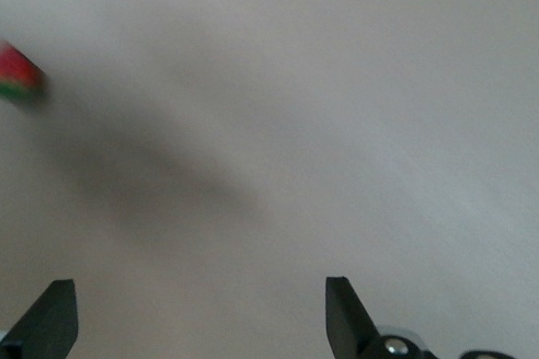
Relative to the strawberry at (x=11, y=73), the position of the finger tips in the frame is lower.
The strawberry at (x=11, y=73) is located 20.6 cm from the end effector's fingertips.
